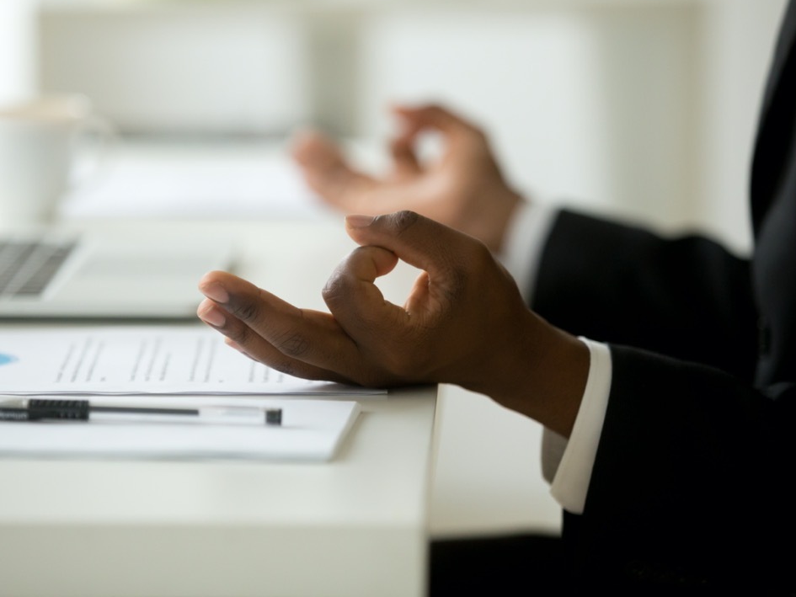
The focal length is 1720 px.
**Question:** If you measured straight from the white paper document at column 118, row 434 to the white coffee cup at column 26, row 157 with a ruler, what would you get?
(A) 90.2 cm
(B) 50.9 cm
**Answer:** B

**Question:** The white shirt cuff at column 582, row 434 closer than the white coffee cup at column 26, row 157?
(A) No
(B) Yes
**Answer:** B

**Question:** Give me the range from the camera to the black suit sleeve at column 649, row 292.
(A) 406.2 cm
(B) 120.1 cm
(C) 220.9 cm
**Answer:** B

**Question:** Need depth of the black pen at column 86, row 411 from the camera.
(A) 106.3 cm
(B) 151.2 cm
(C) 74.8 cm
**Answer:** C

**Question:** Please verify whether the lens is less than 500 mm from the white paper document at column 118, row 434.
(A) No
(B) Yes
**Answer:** A

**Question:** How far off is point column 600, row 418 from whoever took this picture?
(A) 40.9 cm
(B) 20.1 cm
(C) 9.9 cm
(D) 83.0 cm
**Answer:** D

